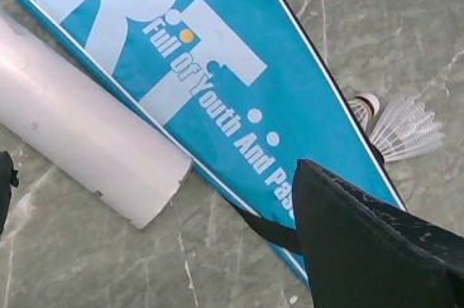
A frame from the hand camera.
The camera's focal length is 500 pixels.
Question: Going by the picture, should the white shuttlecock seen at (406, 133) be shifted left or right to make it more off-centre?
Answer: Right.

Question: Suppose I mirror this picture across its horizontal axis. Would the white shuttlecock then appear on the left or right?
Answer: Right.

